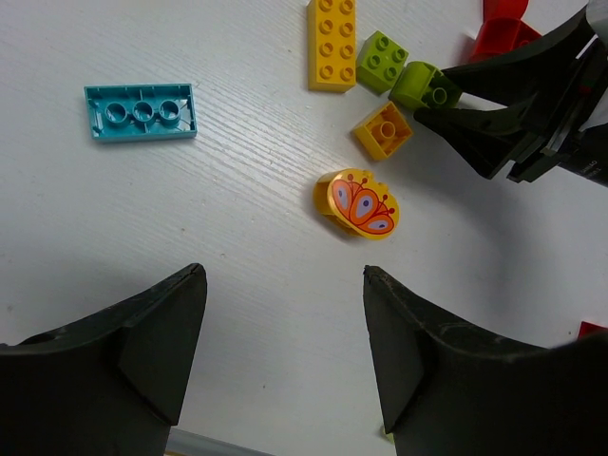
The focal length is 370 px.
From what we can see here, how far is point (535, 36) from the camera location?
296 mm

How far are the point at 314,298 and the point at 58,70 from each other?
0.787ft

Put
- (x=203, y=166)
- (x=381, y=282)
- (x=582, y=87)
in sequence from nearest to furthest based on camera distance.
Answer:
(x=381, y=282) → (x=582, y=87) → (x=203, y=166)

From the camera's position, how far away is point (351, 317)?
1.028 ft

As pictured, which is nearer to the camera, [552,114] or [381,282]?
[381,282]

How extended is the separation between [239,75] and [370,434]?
0.32 m

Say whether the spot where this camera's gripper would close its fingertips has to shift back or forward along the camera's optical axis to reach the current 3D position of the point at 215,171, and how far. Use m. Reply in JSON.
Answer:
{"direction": "forward", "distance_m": 0.122}

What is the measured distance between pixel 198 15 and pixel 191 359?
239 mm

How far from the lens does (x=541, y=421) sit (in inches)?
1.79

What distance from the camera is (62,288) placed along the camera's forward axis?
248 mm

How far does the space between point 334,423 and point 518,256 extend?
23.5cm

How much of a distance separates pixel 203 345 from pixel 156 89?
0.18 metres

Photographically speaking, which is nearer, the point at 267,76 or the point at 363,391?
the point at 267,76

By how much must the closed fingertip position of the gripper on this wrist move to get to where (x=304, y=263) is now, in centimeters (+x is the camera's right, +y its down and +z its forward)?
(1.1, 0.9, 14.8)

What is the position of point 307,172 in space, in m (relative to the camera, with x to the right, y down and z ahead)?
(0.008, -0.046, 0.293)

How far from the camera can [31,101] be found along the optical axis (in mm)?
235

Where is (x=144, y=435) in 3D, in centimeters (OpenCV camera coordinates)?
(-3.8, 5.1, 9.3)

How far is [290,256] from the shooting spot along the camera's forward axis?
0.963ft

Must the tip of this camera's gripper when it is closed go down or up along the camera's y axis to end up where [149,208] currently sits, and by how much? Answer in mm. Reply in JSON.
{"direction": "up", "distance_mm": 33}

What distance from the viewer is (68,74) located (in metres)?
0.24

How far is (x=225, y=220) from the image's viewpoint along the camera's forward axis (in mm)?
276

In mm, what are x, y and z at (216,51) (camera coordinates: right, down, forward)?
(-58, -129, 266)

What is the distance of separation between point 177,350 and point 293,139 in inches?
8.11

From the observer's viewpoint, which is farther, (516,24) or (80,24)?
(516,24)

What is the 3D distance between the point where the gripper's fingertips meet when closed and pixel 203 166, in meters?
0.15

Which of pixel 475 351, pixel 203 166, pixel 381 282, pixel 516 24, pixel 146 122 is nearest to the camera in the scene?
pixel 475 351

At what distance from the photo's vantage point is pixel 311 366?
305mm
